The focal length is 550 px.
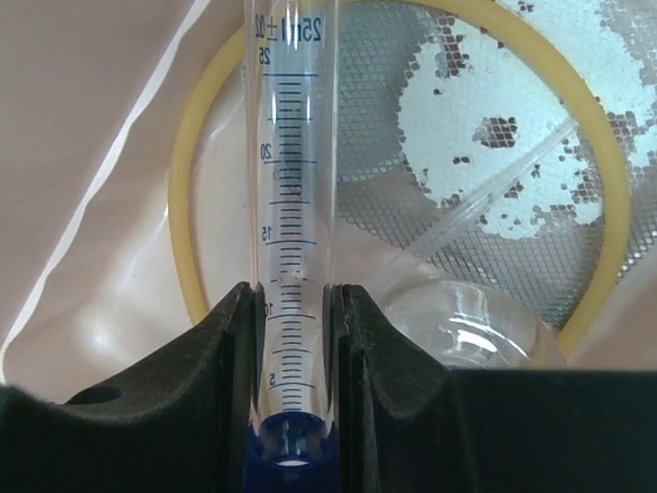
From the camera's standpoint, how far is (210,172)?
203 mm

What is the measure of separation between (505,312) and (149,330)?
135 millimetres

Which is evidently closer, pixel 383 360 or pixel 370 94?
pixel 383 360

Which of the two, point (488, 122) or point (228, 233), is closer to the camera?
point (488, 122)

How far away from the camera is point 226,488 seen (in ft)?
0.308

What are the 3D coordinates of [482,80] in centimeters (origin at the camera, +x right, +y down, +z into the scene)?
(4.9, -5.3, 17.1)

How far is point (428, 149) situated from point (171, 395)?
0.441ft

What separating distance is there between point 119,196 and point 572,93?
0.153 m

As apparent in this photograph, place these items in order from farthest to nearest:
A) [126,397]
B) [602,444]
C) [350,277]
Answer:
[350,277]
[126,397]
[602,444]

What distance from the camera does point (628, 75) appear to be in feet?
0.536

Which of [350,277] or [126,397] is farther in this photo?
[350,277]

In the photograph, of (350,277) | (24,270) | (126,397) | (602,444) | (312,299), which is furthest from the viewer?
(350,277)

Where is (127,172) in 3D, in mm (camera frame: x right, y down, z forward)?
(-69, -25, 185)

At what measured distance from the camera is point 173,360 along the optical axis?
0.089 m

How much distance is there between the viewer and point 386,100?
18.1 centimetres

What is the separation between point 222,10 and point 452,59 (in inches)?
2.88

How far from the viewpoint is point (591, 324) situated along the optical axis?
19.5cm

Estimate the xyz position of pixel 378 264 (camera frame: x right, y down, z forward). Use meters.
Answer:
(0.018, 0.006, 0.199)

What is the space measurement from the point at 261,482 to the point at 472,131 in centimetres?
12.4

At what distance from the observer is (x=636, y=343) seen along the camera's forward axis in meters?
0.197

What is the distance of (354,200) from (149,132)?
0.240 ft

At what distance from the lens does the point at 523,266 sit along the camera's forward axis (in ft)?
0.631

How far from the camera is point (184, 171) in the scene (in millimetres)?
198
